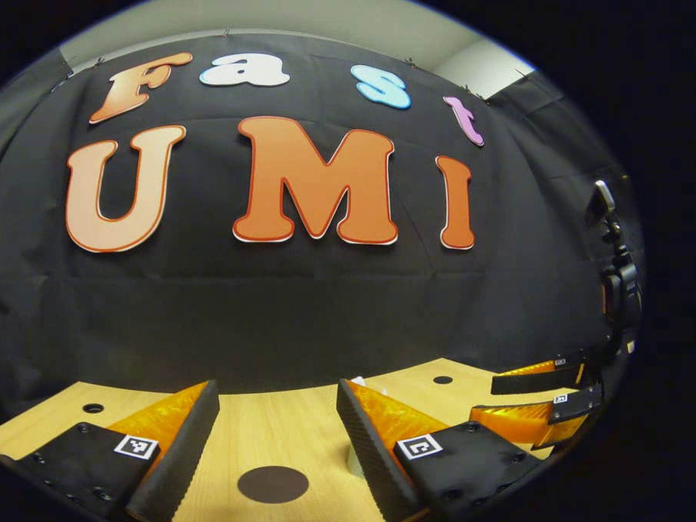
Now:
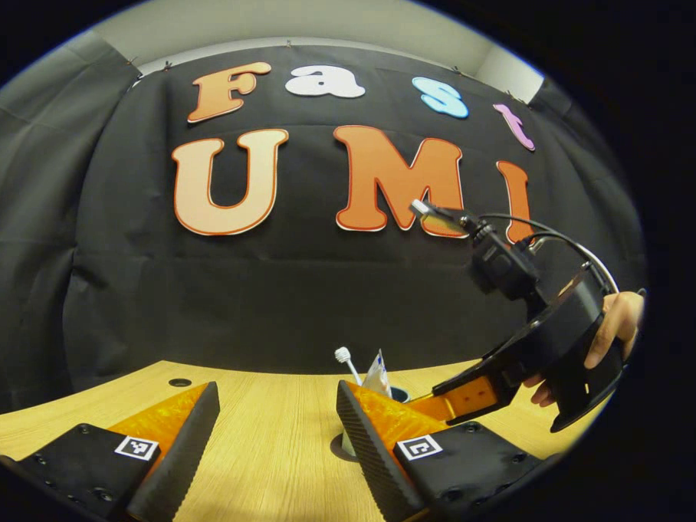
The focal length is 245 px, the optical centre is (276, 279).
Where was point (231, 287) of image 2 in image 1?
[124, 310]
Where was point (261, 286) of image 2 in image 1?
[153, 308]
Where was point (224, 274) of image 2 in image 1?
[116, 295]
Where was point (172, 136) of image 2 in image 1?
[74, 140]
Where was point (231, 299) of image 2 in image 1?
[126, 322]
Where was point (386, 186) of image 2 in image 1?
[296, 187]
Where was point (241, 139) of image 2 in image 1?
[135, 140]
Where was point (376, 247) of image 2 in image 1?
[283, 259]
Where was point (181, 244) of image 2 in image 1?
[76, 262]
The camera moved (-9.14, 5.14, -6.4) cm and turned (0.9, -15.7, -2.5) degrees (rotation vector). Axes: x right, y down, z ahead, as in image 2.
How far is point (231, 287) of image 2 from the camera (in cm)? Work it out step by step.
In image 1: (124, 310)
Lens distortion: too large to triangulate
Estimated depth ≈ 61.3 cm
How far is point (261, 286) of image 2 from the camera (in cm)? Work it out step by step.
In image 1: (153, 308)
Lens distortion: too large to triangulate
Estimated depth ≈ 60.2 cm
